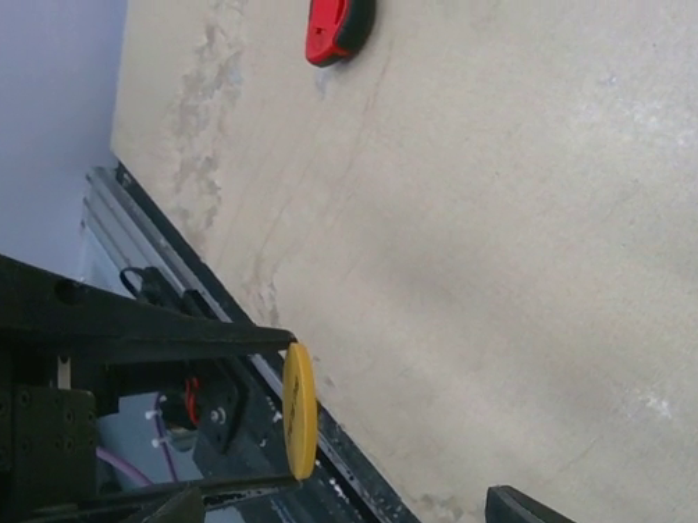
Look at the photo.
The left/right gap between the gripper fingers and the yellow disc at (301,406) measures 15 mm to the left.
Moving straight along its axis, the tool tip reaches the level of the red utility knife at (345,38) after 271 mm.
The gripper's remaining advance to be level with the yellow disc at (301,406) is 51 mm.
